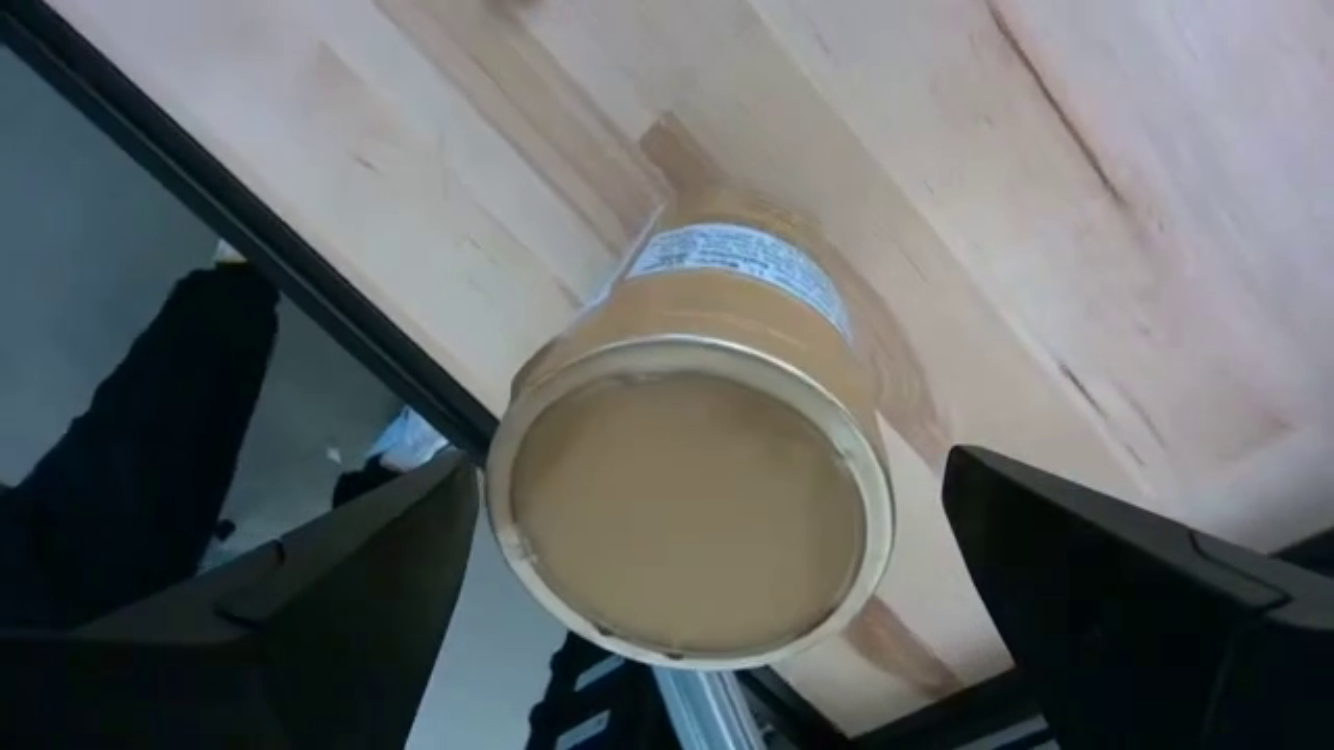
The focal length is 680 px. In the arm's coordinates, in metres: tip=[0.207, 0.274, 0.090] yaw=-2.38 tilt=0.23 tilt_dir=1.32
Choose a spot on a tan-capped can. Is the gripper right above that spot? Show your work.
Tan-capped can: pixel (693, 503)
Where the gripper would land: (728, 484)
Gap right in the image ~ -0.004 m
Gap up in the image ~ 0.006 m (measured parallel to the ground, though from here the point appears below the landing spot)
Image right, in the arm's axes = (cos(yaw), sin(yaw)) = (cos(-2.38), sin(-2.38)) = (-0.724, -0.690)
Image up, in the arm's axes = (-sin(yaw), cos(yaw)) = (0.690, -0.724)
Move = gap right * image right + gap up * image up = -0.004 * (-0.724, -0.690) + 0.006 * (0.690, -0.724) = (0.007, -0.002) m
Goal = tip + move = (0.207, 0.274) + (0.007, -0.002) = (0.214, 0.272) m
Length of the move = sqrt(0.007**2 + (-0.002)**2) = 0.007 m
Lined up (within 0.02 m)? 0.007 < 0.02, so yes
